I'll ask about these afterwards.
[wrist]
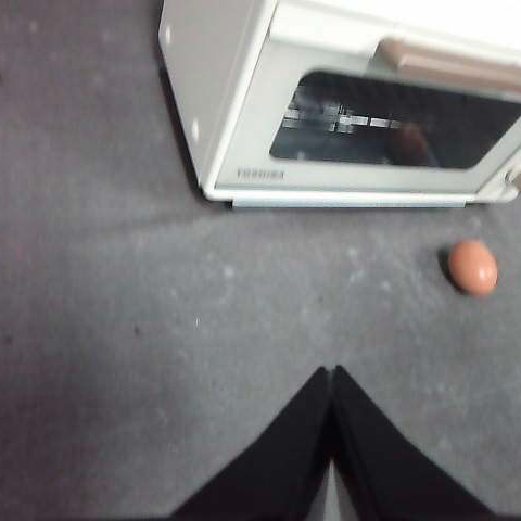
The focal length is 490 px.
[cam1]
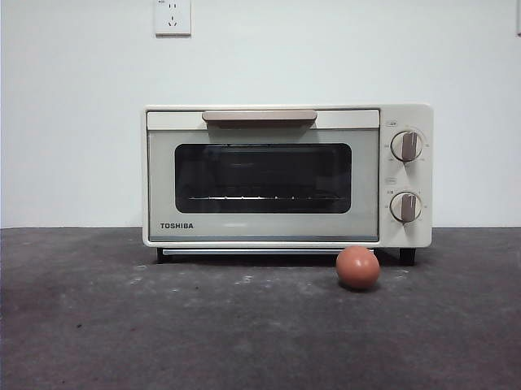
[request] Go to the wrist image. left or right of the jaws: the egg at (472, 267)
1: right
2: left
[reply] 1
